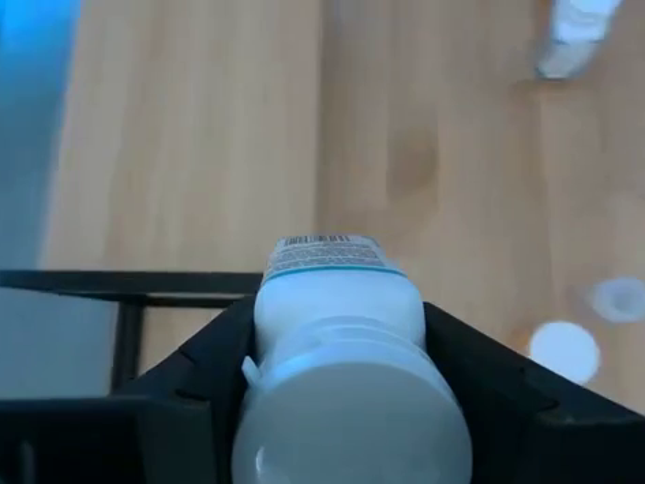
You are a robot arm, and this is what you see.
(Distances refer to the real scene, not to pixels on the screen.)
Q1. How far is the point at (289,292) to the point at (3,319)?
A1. ~145.4 centimeters

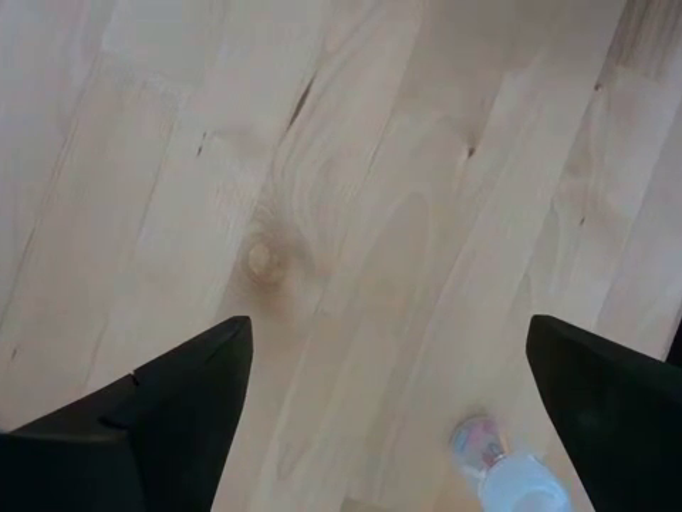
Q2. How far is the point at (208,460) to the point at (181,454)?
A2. ~1.1 centimeters

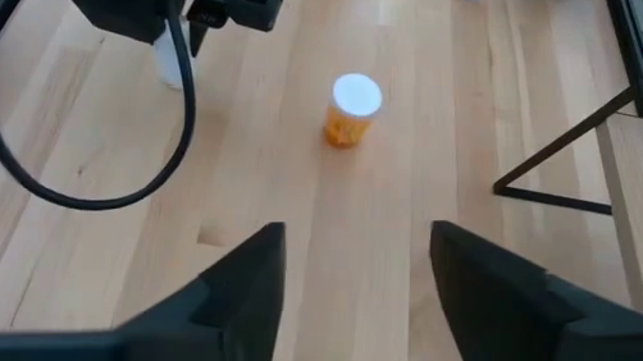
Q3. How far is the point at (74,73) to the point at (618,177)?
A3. ~46.7 centimeters

